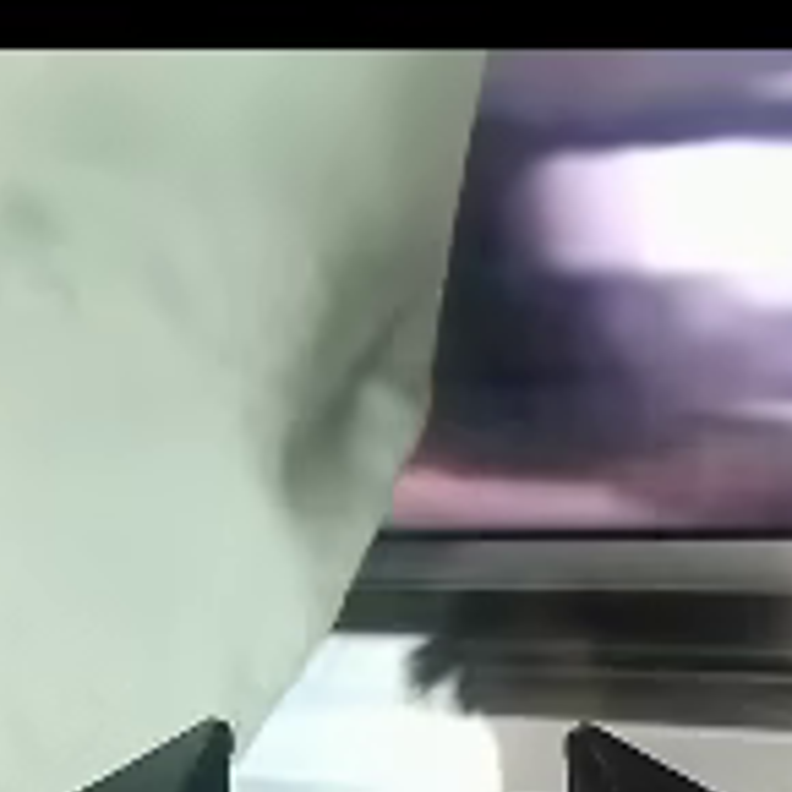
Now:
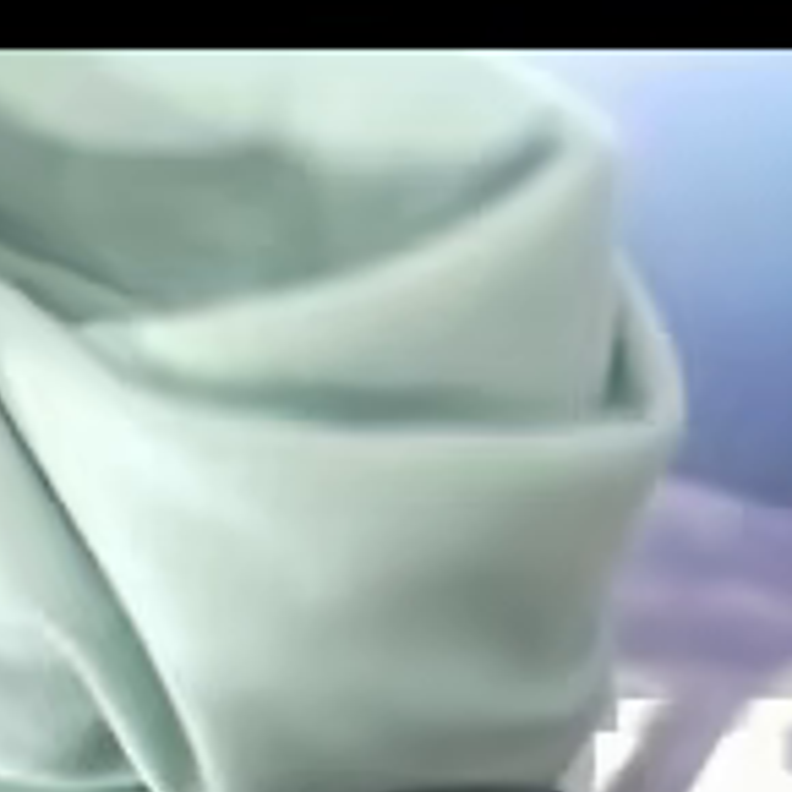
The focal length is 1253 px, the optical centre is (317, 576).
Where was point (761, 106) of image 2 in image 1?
out of view
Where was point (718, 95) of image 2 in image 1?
out of view
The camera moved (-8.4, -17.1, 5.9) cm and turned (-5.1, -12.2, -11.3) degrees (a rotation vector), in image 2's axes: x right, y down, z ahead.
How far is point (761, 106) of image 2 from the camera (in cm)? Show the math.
Match in image 1: out of view, so can't triangulate
Depth by eye ≈ 13.2 cm
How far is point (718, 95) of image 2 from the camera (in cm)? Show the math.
Match in image 1: out of view, so can't triangulate
Depth by eye ≈ 13.4 cm
